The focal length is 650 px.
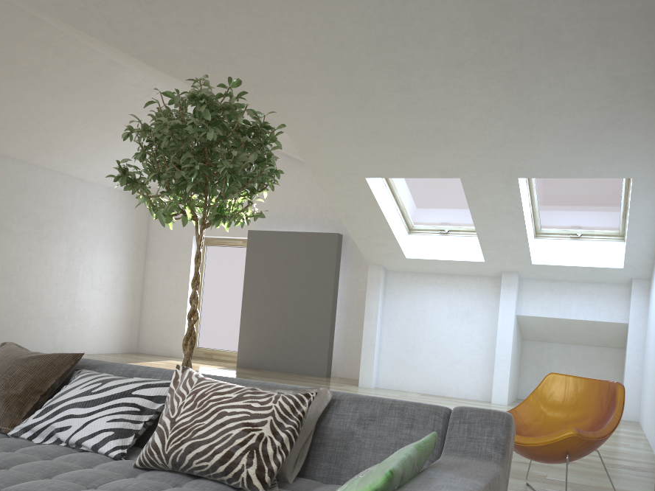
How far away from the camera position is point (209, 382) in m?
2.17

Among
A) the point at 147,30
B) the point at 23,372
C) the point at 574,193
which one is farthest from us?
the point at 574,193

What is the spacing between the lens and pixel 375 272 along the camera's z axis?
9.12 metres

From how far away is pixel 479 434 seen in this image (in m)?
2.05

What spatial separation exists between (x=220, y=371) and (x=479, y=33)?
20.5ft

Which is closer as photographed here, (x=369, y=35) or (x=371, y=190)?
(x=369, y=35)

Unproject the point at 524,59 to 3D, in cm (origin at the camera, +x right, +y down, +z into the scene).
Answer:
(153, -144, 520)

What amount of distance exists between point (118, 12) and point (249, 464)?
5.01 meters

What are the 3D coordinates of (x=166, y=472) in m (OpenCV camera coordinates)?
(-0.52, 0.73, 2.06)

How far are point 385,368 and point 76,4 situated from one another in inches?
224

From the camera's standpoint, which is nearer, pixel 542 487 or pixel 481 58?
pixel 542 487

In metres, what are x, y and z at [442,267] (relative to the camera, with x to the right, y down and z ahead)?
(1.54, 0.29, 8.71)

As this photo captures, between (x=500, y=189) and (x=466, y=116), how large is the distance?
46.4 inches

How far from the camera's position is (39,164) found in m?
9.85

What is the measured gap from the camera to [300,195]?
1090 centimetres

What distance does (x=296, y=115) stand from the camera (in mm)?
6543

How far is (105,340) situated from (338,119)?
666 cm

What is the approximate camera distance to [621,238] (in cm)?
767

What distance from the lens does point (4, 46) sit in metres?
7.26

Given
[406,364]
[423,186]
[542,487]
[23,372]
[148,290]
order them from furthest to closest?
[148,290], [406,364], [423,186], [542,487], [23,372]

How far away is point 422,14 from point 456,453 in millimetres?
3874

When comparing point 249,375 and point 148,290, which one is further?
point 148,290

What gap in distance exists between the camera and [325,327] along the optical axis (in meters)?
10.1
